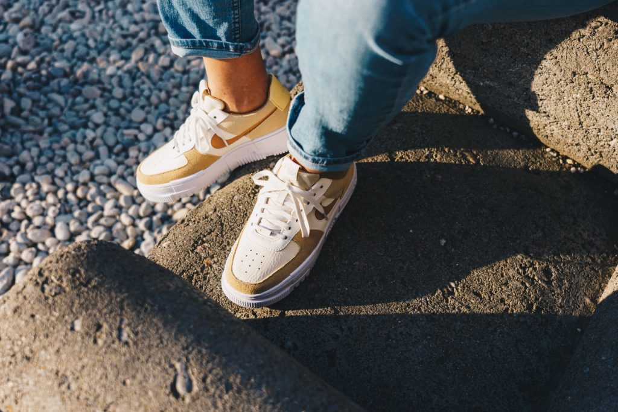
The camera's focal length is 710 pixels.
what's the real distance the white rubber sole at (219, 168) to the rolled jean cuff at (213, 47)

21.0 cm

